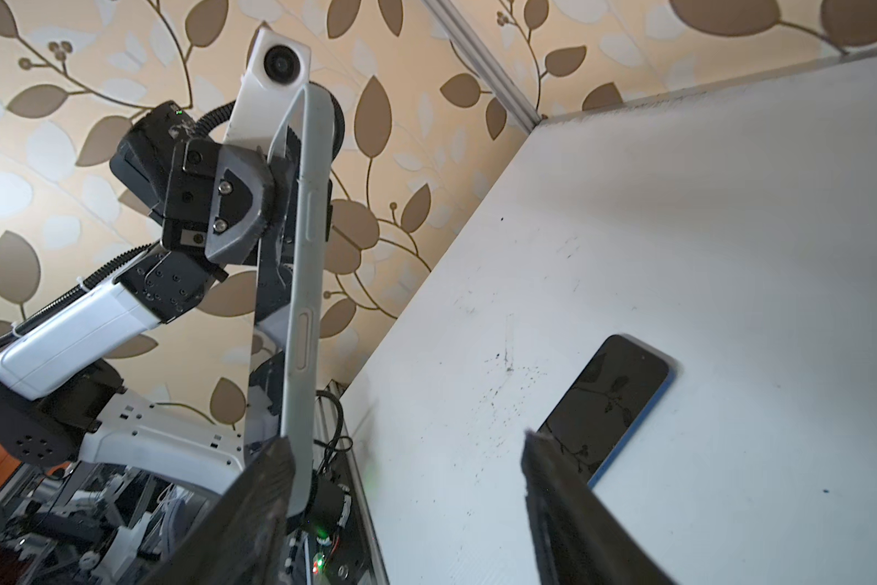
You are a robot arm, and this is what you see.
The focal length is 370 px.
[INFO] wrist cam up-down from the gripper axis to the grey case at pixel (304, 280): 2 centimeters up
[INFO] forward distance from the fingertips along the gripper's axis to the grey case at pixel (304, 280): 5 centimeters
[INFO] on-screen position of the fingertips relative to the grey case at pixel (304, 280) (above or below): below
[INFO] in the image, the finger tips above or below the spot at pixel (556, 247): below
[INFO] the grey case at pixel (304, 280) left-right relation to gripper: left
